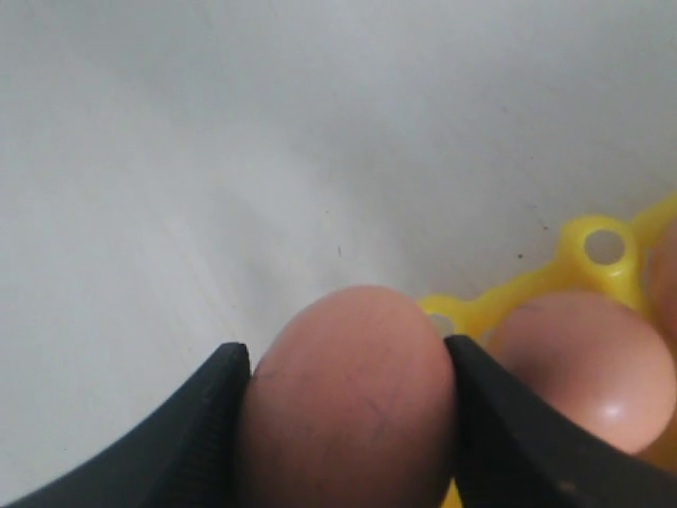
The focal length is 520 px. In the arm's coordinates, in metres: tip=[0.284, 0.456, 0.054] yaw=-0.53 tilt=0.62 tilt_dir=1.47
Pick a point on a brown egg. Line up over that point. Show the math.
Brown egg: at (349, 414)
Going straight down, the gripper lands at: (344, 378)
Gap right in the picture ≈ 0.009 m
Gap up in the picture ≈ -0.003 m
Picture right, in the arm's axes = (cos(yaw), sin(yaw)) = (cos(-0.53), sin(-0.53)) = (0.863, -0.506)
Picture up, in the arm's axes = (-sin(yaw), cos(yaw)) = (0.506, 0.863)
Move = gap right × picture right + gap up × picture up = 0.009 × (0.863, -0.506) + (-0.003) × (0.506, 0.863) = (0.006, -0.007) m
Target = tip + move = (0.284, 0.456) + (0.006, -0.007) = (0.290, 0.449) m
Length of the move = √(0.006² + (-0.007)²) = 0.009 m
Already lined up (within 0.02 m)? 0.009 < 0.02, so yes
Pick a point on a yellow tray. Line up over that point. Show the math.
Yellow tray: at (603, 277)
Going straight down, the gripper lands at: (344, 378)
Gap right in the picture ≈ 0.060 m
Gap up in the picture ≈ 0.026 m
Picture right, in the arm's axes = (cos(yaw), sin(yaw)) = (cos(-0.53), sin(-0.53)) = (0.863, -0.506)
Picture up, in the arm's axes = (-sin(yaw), cos(yaw)) = (0.506, 0.863)
Move = gap right × picture right + gap up × picture up = 0.060 × (0.863, -0.506) + 0.026 × (0.506, 0.863) = (0.065, -0.008) m
Target = tip + move = (0.284, 0.456) + (0.065, -0.008) = (0.349, 0.448) m
Length of the move = √(0.065² + (-0.008)²) = 0.065 m
Already lined up (within 0.02 m)? 0.065 ≥ 0.02, so no
